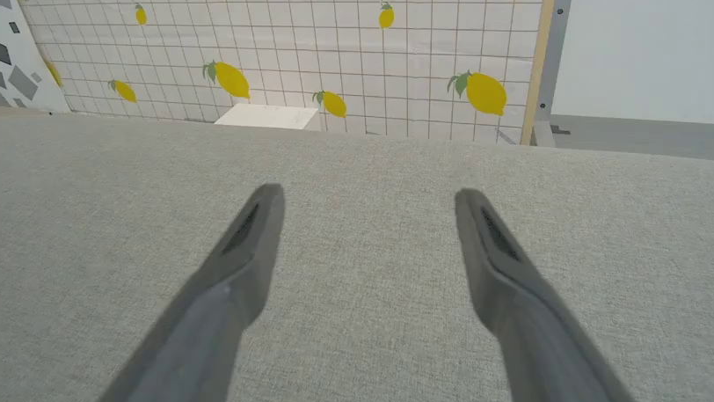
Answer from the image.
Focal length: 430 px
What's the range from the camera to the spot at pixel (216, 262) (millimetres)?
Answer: 85
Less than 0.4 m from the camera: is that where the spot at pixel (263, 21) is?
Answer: no
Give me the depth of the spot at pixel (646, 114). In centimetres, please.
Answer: 96.3
